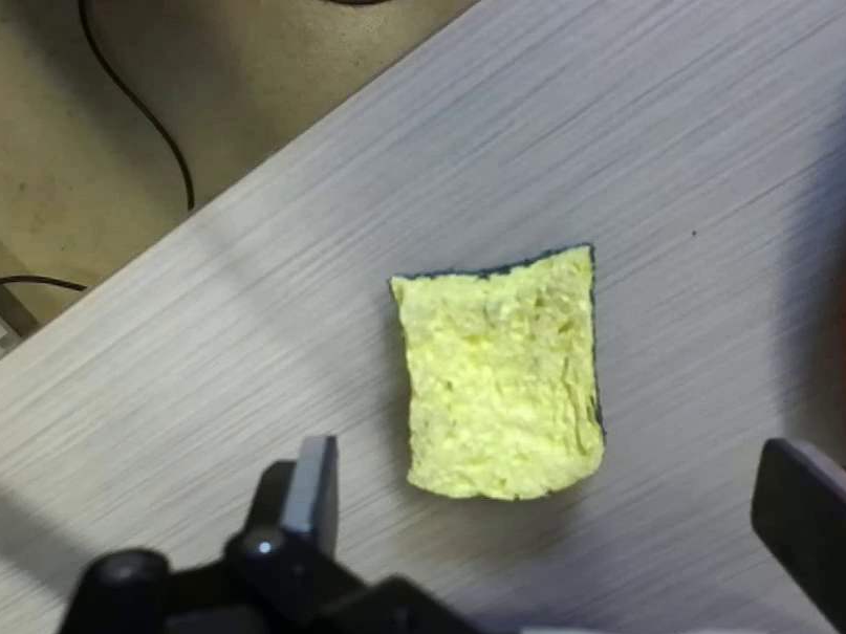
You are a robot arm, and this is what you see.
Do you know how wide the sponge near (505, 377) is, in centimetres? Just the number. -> 4.8
